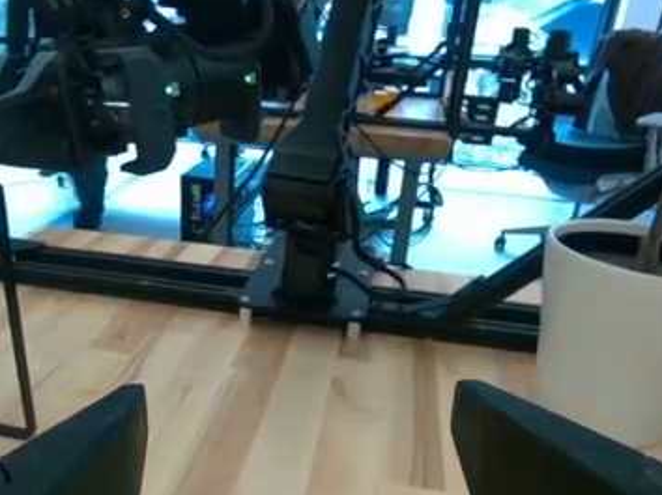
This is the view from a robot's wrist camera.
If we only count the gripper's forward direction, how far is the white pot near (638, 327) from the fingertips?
~251 millimetres.
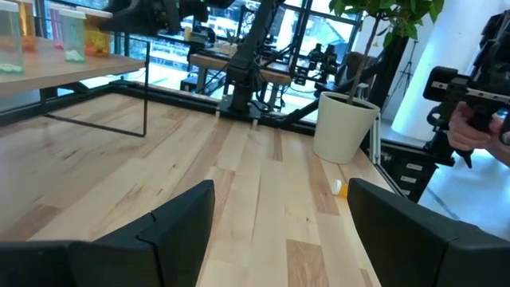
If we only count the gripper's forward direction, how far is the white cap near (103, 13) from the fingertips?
~330 millimetres.
